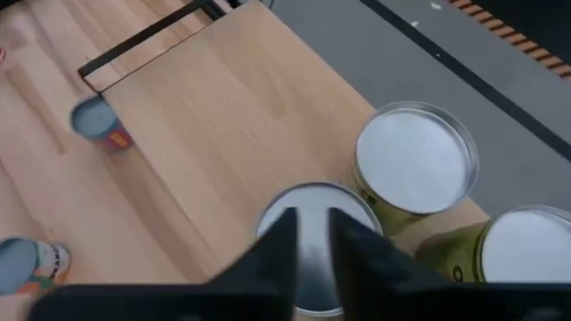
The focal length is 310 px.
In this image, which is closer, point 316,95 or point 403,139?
point 403,139

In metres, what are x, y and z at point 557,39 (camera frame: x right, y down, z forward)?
(1.364, -0.606, 1.544)

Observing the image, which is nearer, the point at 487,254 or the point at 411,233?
the point at 487,254

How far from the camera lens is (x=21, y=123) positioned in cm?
48.0

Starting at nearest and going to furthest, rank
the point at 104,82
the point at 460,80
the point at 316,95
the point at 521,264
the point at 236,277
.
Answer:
1. the point at 236,277
2. the point at 521,264
3. the point at 316,95
4. the point at 104,82
5. the point at 460,80

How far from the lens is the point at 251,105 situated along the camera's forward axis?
306 mm

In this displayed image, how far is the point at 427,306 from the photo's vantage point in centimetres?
4.5

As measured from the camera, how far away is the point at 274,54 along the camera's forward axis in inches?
12.91

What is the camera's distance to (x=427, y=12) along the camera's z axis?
5.387 ft

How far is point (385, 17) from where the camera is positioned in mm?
1634

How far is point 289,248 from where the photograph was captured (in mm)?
75

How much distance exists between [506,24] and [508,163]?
78.7 centimetres

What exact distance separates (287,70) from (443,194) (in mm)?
206

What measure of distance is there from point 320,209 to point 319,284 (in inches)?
1.50

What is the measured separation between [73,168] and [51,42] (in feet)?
0.83

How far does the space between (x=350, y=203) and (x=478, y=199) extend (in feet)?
4.38

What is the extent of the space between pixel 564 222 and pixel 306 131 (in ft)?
0.63

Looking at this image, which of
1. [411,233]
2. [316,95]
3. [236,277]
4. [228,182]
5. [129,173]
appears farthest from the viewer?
[129,173]

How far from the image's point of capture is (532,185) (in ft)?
4.20

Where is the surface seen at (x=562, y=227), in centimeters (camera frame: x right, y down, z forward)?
(14.4, 3.4, 15.8)

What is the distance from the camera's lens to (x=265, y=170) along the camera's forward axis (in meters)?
0.28

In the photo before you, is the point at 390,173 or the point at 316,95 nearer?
the point at 390,173

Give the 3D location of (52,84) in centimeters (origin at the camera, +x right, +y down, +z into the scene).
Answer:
(-37.9, -12.4, 50.6)
